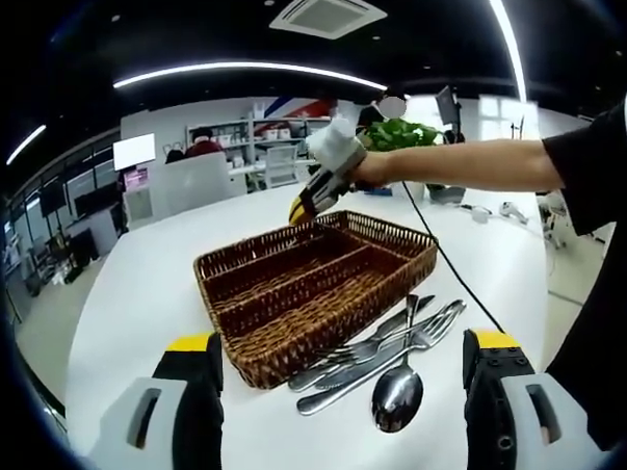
the spot at (x=312, y=391) depth value (meters) = 0.17
the spot at (x=497, y=129) depth value (meters) = 2.85
the spot at (x=336, y=108) depth value (meters) = 4.53
the spot at (x=438, y=173) depth value (meters) = 0.28
